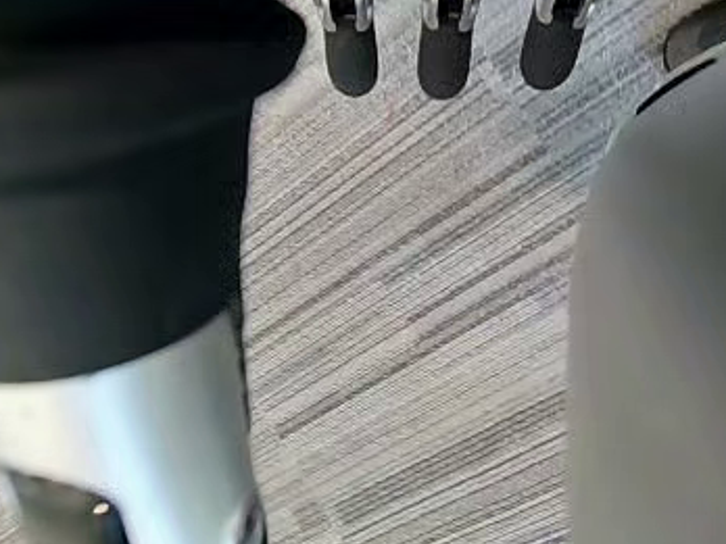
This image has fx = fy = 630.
the spot at <706, 363> distance from lens - 5.0 inches
the spot at <422, 378> camera range - 25.5 inches
camera-to-spot at <718, 263> distance - 5.5 inches
depth order the spot at <349, 424> vs the spot at <474, 149> - farther - the spot at <349, 424>
